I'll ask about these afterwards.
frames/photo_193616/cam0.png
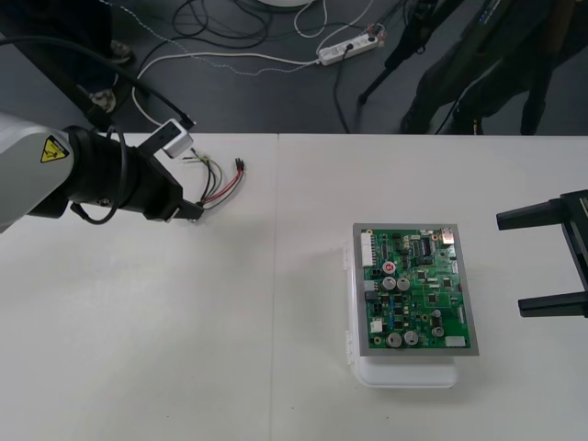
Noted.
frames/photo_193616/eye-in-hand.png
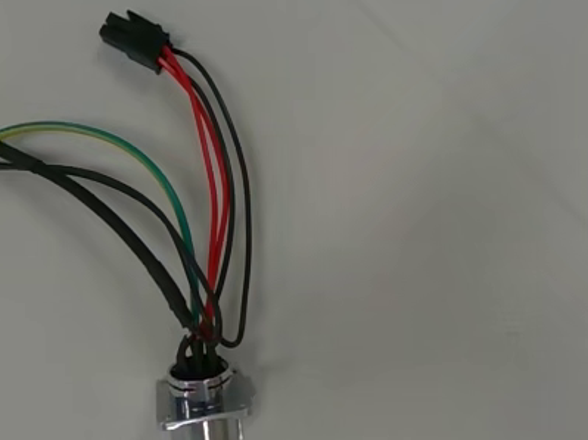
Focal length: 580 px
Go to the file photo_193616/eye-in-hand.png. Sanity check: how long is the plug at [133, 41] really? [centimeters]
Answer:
2.6
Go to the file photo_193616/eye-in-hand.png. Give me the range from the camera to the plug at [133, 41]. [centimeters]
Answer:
22.0
